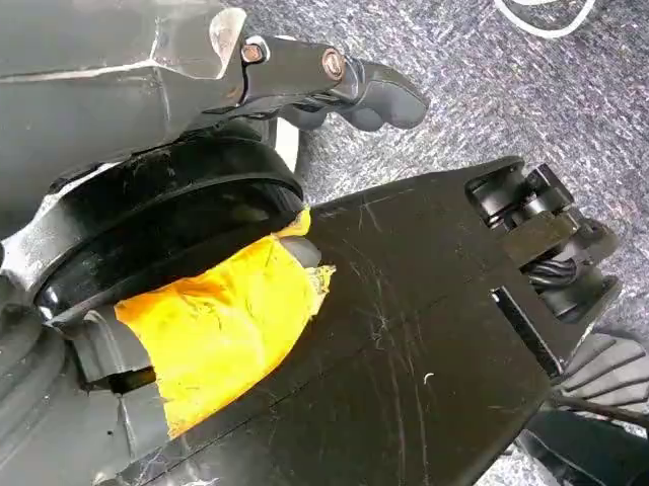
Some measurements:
### what depth is the surface at (555, 60) at
1. 56.7 centimetres
2. 39.2 centimetres
3. 27.1 centimetres
3

### For this photo, is the surface at (407, 141) or the surface at (515, 250) closer to the camera?
1. the surface at (407, 141)
2. the surface at (515, 250)
2

### Tell me which of the surface at (300, 405) and the surface at (575, 82) sits nearer to the lens.
1. the surface at (575, 82)
2. the surface at (300, 405)
2

### distance from camera to the surface at (339, 366)?
1. 9.7 centimetres
2. 18.4 centimetres
1

### Give the depth of the surface at (561, 228) relative to the camera.
1. 7.1 centimetres
2. 13.2 centimetres
2

### The surface at (555, 60) is how far from the surface at (561, 228)?
1. 9.1 centimetres
2. 19.2 centimetres
2

